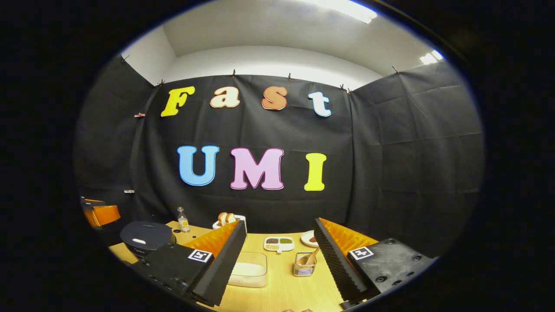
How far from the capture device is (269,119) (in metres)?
0.989

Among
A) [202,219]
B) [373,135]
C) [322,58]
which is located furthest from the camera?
[322,58]

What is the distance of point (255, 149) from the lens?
93.1cm

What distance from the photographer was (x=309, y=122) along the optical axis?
1.070 m

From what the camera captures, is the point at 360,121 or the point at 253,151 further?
the point at 360,121

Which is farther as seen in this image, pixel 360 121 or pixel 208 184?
pixel 360 121

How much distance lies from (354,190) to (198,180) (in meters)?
1.210

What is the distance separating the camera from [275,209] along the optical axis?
901mm

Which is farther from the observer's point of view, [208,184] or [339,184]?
[339,184]

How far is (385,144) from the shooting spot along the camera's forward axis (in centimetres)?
87.3

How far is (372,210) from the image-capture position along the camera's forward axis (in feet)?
2.778

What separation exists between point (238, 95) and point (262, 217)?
1.056 m

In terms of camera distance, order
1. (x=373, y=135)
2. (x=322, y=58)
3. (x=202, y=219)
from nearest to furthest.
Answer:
(x=202, y=219)
(x=373, y=135)
(x=322, y=58)

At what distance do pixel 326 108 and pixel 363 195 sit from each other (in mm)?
929

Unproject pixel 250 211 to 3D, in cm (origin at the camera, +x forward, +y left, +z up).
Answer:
(86.6, 19.1, -40.1)

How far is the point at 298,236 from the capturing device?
717 millimetres

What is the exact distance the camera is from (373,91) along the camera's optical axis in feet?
3.249

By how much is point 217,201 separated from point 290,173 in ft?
1.799

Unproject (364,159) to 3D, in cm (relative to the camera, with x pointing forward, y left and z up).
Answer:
(104.9, -75.3, 0.1)

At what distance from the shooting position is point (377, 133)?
3.132 feet

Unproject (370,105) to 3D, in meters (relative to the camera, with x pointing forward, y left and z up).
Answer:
(1.048, -0.896, 0.599)

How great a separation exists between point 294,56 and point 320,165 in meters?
1.527

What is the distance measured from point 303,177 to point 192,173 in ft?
2.594
